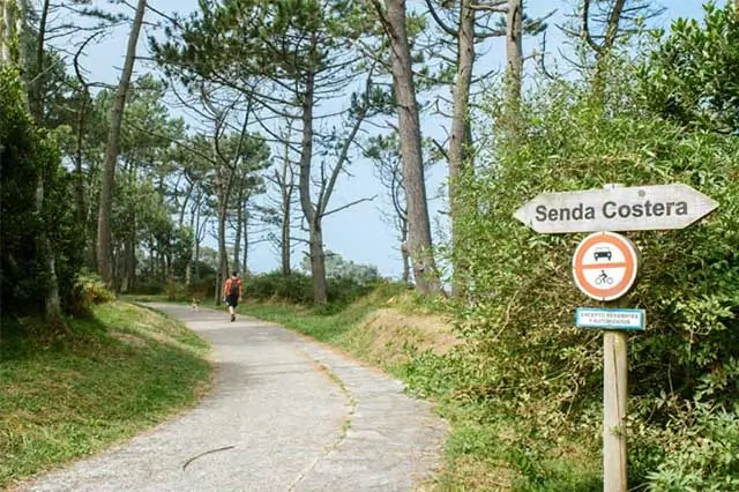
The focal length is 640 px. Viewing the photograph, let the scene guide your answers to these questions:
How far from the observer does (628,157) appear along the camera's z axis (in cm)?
343

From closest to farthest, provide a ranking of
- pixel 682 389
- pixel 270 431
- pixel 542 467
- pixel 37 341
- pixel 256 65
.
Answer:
pixel 682 389, pixel 542 467, pixel 270 431, pixel 37 341, pixel 256 65

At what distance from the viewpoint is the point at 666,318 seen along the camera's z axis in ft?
11.1

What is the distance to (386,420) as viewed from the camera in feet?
20.4

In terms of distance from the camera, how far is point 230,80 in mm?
19984

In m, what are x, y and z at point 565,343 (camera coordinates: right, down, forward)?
(1.13, 0.56, 3.72)

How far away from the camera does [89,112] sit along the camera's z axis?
94.6ft

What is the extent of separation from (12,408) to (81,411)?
2.09ft

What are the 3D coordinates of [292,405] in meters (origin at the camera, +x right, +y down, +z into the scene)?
(-0.84, 1.76, 7.07)

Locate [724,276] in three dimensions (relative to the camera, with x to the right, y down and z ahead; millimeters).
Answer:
(1752, 151, 3172)

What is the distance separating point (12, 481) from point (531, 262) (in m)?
3.69

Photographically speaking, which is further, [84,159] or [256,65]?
[84,159]

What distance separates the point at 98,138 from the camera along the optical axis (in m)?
32.6

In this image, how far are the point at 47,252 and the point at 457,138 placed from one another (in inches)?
278

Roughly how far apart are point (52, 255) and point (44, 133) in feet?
5.97

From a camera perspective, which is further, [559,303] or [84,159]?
[84,159]

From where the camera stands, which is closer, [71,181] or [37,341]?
[37,341]

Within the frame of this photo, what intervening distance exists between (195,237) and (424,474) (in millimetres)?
42026

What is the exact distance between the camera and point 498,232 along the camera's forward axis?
3.86 metres

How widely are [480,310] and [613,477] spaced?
115 centimetres

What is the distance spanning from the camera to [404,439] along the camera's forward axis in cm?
550

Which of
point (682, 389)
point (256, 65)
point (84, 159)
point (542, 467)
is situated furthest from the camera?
point (84, 159)

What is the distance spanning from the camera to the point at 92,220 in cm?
3319
